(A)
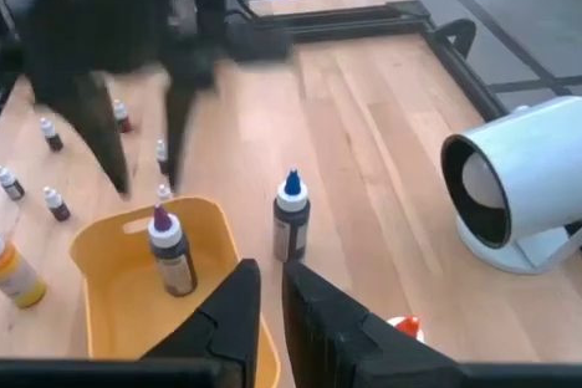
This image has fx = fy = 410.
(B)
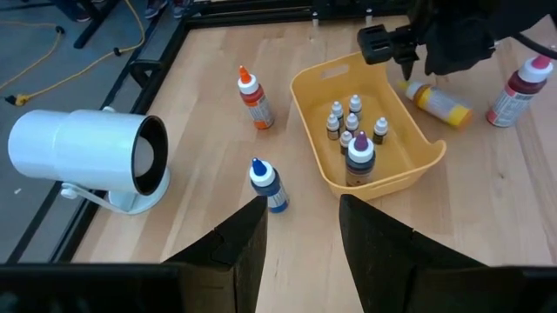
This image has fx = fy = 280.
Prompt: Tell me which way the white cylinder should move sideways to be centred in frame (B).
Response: right

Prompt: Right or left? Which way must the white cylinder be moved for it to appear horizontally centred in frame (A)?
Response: left

